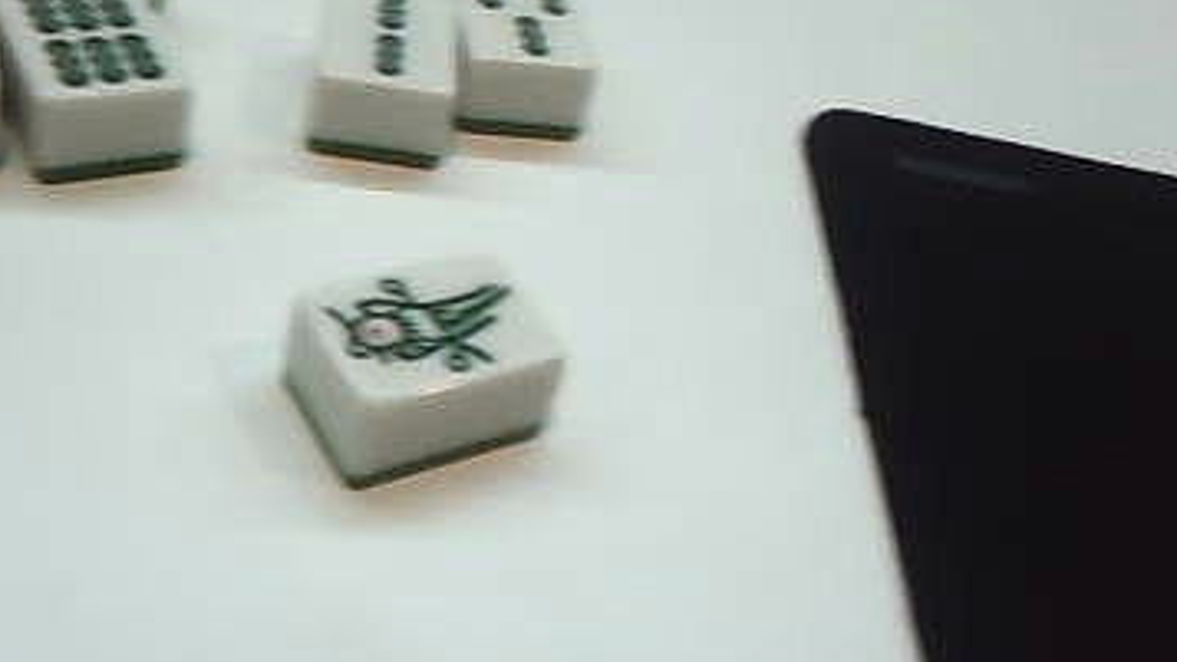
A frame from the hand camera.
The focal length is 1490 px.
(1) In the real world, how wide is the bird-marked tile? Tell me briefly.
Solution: 1.9 inches
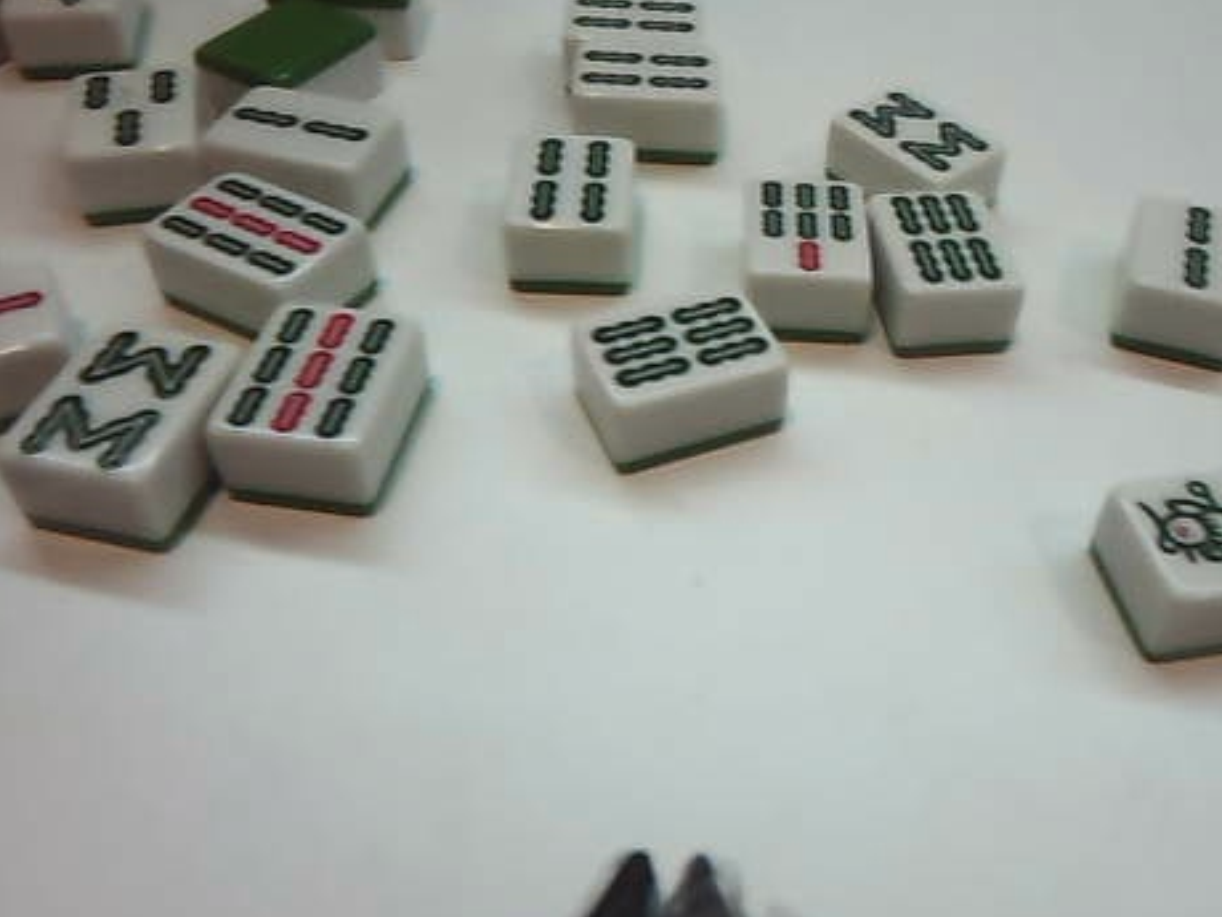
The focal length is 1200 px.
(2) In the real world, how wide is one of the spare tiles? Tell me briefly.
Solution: 1.9 inches
